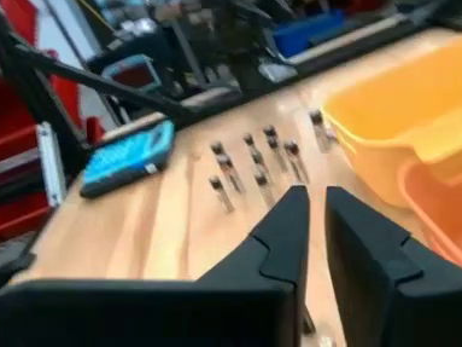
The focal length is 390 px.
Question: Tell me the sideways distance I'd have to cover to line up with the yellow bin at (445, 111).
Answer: 17.2 cm to the right

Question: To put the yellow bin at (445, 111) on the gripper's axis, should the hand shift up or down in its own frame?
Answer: Down

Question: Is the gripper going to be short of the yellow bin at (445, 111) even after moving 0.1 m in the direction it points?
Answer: Yes

